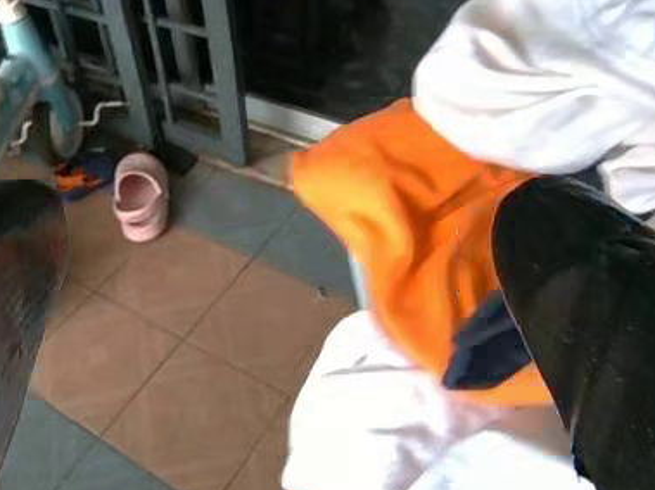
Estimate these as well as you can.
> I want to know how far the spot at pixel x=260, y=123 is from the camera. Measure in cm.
129.1 cm.
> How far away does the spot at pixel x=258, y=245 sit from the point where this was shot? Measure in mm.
1161 mm.
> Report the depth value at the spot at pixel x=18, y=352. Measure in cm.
8.2 cm.
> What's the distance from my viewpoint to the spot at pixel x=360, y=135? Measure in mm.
374 mm.
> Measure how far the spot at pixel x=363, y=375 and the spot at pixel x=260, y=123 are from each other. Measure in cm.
102.9 cm.
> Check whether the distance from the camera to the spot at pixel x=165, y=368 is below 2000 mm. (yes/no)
Yes.
